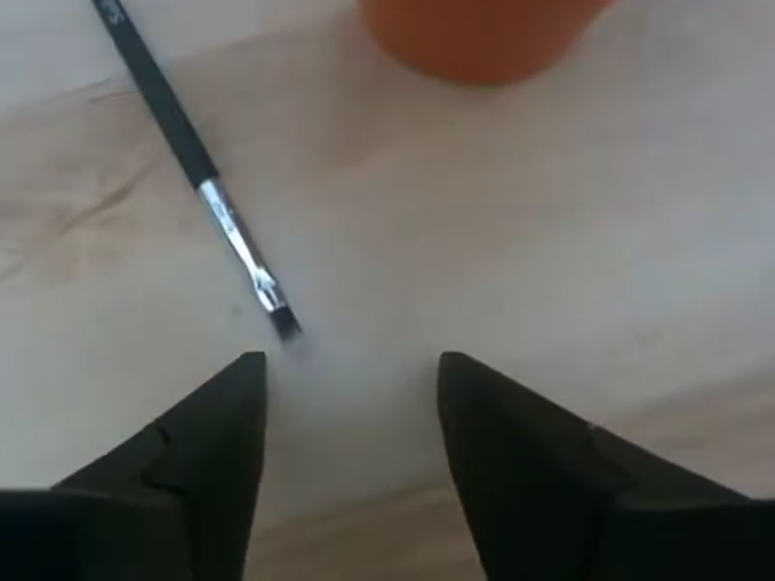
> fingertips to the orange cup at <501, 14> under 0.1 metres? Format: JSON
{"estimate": true}
